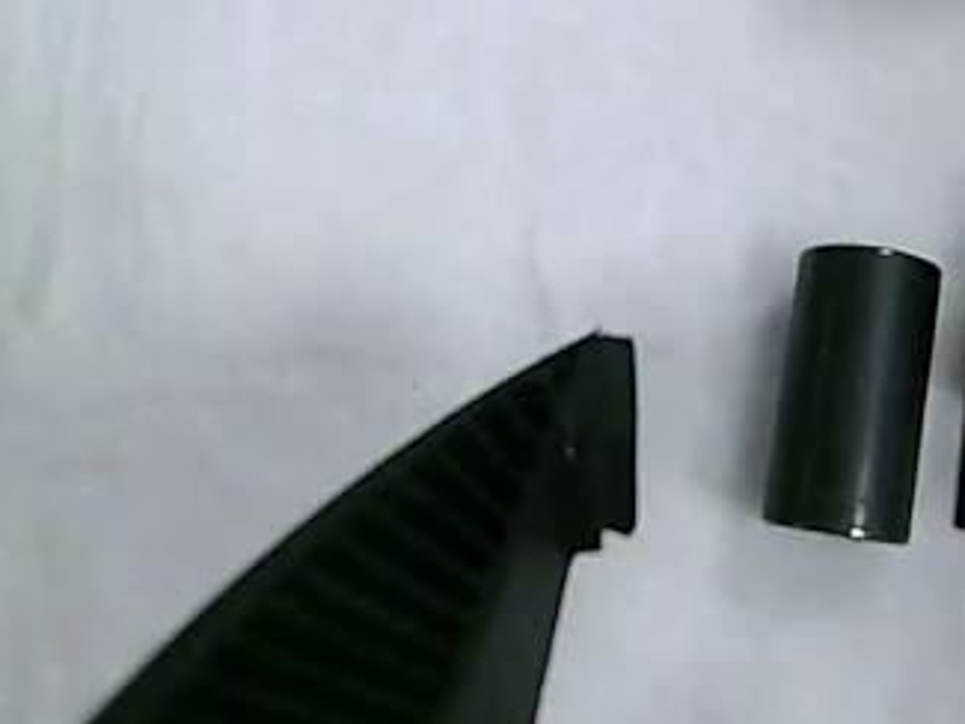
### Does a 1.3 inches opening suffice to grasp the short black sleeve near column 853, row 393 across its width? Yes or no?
yes

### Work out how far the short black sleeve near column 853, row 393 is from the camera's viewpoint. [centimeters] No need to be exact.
About 16 centimeters.

